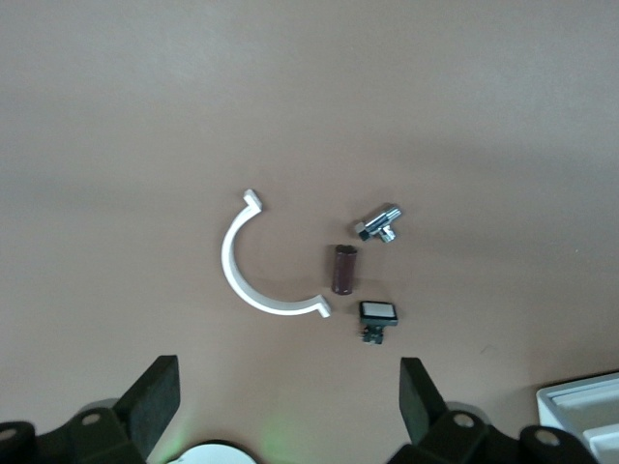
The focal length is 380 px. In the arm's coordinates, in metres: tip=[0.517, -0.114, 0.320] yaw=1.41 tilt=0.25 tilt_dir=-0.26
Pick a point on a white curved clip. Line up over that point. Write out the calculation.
White curved clip: at (282, 308)
Where the gripper would land: (310, 199)
Gap right in the image ≈ -0.040 m
Gap up in the image ≈ -0.150 m
Image right, in the arm's axes = (cos(yaw), sin(yaw)) = (cos(1.41), sin(1.41)) = (0.160, 0.987)
Image up, in the arm's axes = (-sin(yaw), cos(yaw)) = (-0.987, 0.160)
Move = gap right * image right + gap up * image up = -0.040 * (0.160, 0.987) + (-0.150) * (-0.987, 0.160) = (0.142, -0.063) m
New position = tip + move = (0.517, -0.114) + (0.142, -0.063) = (0.659, -0.177) m
Length of the move = sqrt(0.142^2 + (-0.063)^2) = 0.155 m
Already lined up (within 0.02 m)? 0.155 >= 0.02, so no
